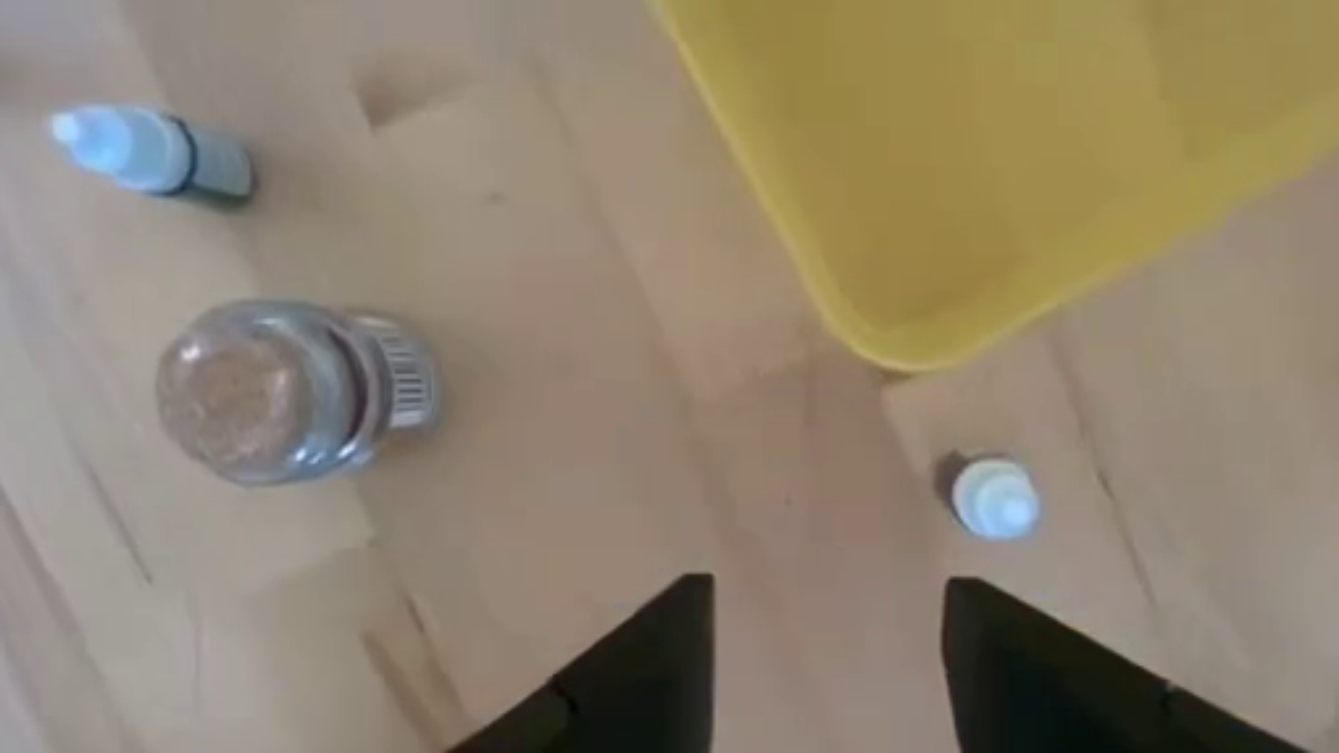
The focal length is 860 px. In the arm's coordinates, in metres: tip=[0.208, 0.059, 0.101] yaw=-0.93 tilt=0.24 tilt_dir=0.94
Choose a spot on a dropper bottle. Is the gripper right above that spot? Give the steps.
Dropper bottle: at (993, 496)
Where the gripper would land: (831, 481)
Gap right in the image: about 0.034 m
Gap up in the image: about 0.003 m
Image right, in the arm's axes = (cos(yaw), sin(yaw)) = (cos(-0.93), sin(-0.93)) = (0.598, -0.802)
Image up, in the arm's axes = (-sin(yaw), cos(yaw)) = (0.802, 0.598)
Move = gap right * image right + gap up * image up = 0.034 * (0.598, -0.802) + 0.003 * (0.802, 0.598) = (0.023, -0.025) m
New position = tip + move = (0.208, 0.059) + (0.023, -0.025) = (0.231, 0.034) m
Distance to move = sqrt(0.023^2 + (-0.025)^2) = 0.034 m
Lined up (within 0.02 m)? 0.034 >= 0.02, so no
